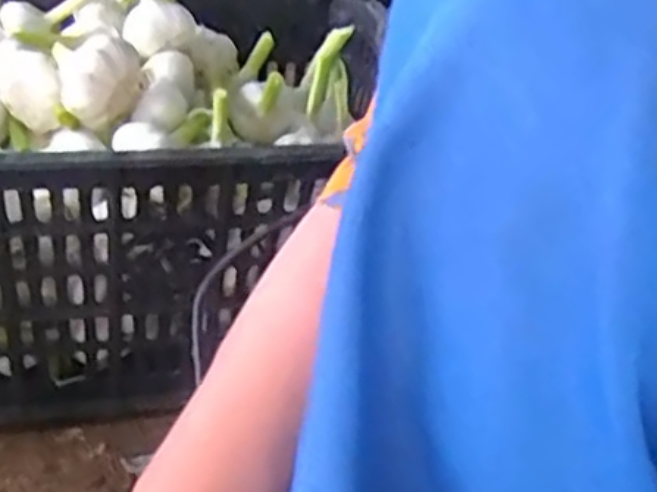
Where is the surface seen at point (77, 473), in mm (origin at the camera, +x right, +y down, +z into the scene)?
(-180, 163, 554)

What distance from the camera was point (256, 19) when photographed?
0.735 m

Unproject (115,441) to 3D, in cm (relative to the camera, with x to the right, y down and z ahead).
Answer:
(-16.1, 14.7, 59.2)

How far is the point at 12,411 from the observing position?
0.575m

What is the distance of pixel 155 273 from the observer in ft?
1.822

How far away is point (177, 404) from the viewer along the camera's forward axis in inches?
24.02

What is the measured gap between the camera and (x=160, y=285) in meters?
0.563

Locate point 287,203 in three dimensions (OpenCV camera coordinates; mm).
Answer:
(-30, -27, 559)

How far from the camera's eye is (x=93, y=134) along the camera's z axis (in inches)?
21.25

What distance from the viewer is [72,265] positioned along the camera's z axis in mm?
527

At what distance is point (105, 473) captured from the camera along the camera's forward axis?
560mm

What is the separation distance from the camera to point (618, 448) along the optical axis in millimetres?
173
